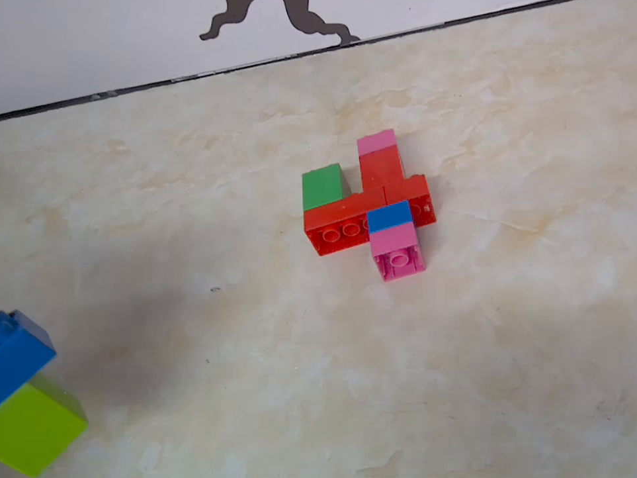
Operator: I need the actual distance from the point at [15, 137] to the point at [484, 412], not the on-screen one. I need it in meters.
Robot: 0.683 m
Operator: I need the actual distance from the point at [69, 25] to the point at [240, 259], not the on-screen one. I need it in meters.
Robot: 0.421 m
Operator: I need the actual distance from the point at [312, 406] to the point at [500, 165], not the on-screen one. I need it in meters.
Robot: 0.225 m
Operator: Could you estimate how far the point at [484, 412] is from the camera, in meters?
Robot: 0.243 m
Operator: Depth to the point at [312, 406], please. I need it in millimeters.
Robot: 292 mm
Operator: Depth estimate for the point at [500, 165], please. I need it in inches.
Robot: 13.5 in
